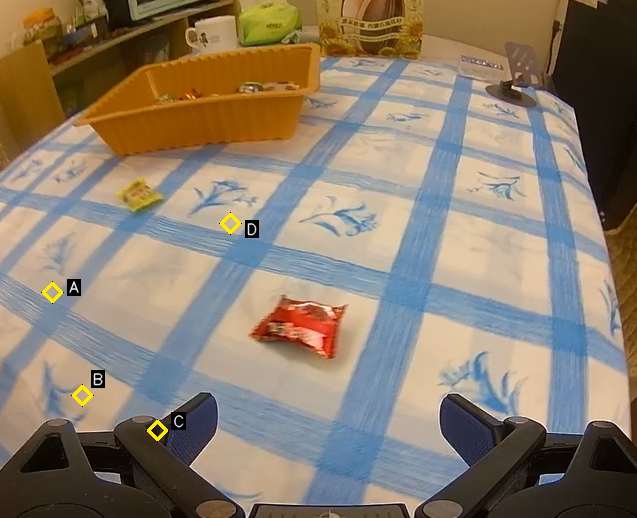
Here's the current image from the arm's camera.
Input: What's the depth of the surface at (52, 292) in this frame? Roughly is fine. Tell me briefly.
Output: Its depth is about 26 centimeters.
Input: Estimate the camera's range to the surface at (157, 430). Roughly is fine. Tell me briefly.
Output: 8 centimeters.
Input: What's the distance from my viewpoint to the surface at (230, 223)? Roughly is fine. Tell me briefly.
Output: Roughly 31 centimeters from the viewpoint.
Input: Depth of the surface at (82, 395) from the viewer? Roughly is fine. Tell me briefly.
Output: The surface at (82, 395) sits about 20 centimeters away.
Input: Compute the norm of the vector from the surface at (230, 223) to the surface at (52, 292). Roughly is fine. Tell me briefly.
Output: Close to 16 centimeters.
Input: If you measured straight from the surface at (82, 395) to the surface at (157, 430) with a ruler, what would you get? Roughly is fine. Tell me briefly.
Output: Roughly 16 centimeters in a straight line.
